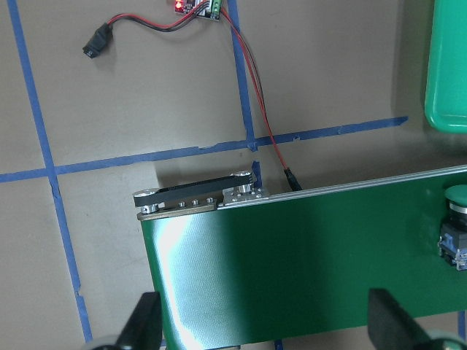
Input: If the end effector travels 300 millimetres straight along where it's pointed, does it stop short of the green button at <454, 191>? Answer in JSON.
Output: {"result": false}
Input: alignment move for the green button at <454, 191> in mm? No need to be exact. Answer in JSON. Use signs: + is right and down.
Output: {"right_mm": 201, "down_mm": -23}
